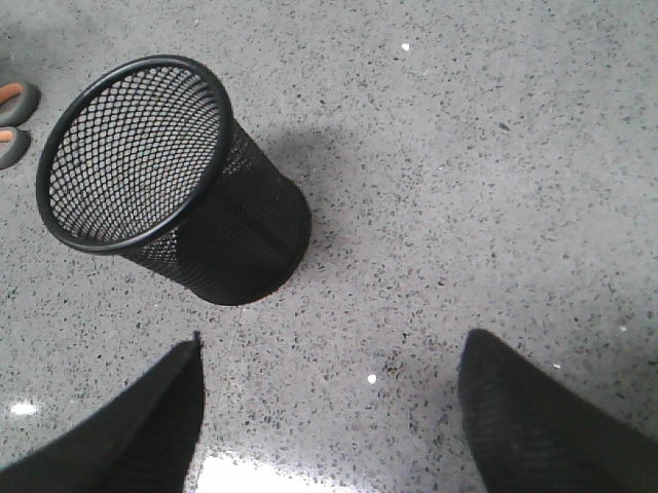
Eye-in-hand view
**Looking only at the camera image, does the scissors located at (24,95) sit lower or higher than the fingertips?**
higher

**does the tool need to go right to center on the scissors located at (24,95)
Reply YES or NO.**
NO

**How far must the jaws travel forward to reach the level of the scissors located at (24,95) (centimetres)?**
30.4

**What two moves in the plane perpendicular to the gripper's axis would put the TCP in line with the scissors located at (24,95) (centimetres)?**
left 23.1; up 3.6

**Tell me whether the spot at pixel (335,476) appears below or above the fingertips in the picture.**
below

